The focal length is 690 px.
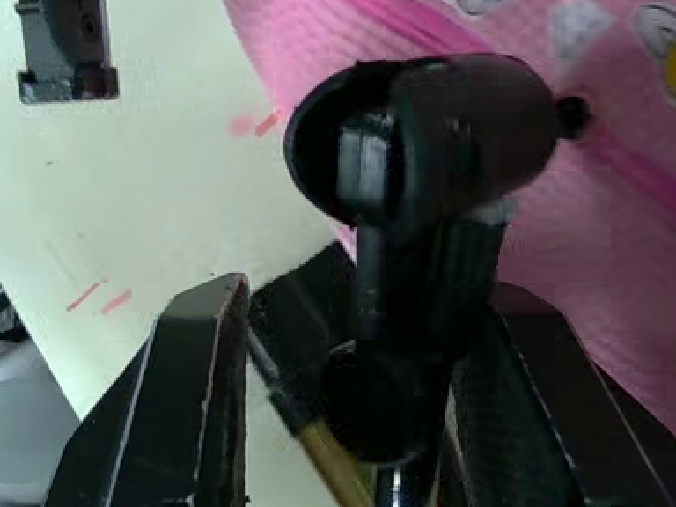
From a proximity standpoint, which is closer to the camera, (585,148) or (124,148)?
(585,148)

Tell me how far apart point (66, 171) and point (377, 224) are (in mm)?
204

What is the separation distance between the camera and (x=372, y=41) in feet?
0.340

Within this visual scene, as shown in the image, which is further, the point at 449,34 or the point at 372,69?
the point at 449,34

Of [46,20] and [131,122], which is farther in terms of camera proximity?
[131,122]

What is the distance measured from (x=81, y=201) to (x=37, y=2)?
15.7cm

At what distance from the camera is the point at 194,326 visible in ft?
0.258

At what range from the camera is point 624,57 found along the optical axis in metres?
0.090

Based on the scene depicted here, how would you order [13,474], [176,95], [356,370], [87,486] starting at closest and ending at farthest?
[87,486] → [356,370] → [176,95] → [13,474]

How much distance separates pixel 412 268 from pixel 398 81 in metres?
0.020

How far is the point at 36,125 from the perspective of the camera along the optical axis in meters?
0.250

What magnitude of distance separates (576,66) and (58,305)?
21.4 cm

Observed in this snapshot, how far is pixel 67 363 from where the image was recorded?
253mm

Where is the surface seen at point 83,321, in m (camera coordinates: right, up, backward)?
(-0.094, -0.025, -0.248)

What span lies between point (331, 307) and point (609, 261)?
0.099 m

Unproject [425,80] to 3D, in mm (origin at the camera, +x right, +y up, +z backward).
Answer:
(9, 17, -70)

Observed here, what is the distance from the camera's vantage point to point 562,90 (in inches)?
3.76

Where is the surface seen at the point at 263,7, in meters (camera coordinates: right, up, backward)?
(-0.012, 0.040, -0.112)

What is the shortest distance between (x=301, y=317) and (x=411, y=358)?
109 mm

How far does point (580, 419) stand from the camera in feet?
0.217

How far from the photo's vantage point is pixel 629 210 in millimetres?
96

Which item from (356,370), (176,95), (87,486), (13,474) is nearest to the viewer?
(87,486)

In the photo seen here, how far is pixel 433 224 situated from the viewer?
0.237 ft
